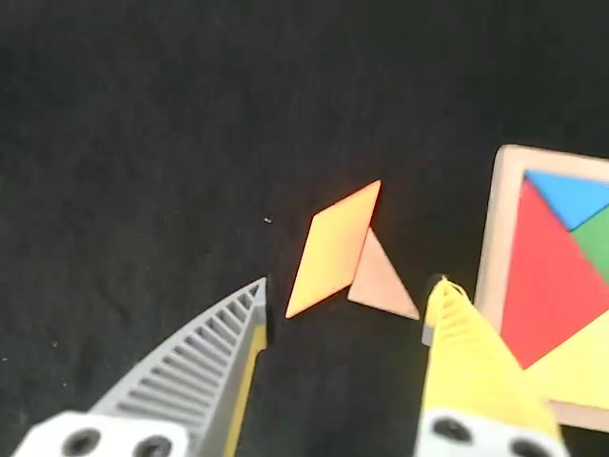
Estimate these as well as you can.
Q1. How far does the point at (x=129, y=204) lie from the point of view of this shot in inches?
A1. About 8.0 in

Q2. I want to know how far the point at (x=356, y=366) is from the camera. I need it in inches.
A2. About 7.7 in

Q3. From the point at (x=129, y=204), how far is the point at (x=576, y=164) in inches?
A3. About 8.1 in

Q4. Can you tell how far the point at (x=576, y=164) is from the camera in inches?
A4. About 7.8 in

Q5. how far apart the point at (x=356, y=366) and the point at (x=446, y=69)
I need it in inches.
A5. About 5.7 in

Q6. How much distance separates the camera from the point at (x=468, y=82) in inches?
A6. About 8.0 in

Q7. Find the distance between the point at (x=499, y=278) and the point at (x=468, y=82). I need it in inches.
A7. About 3.6 in

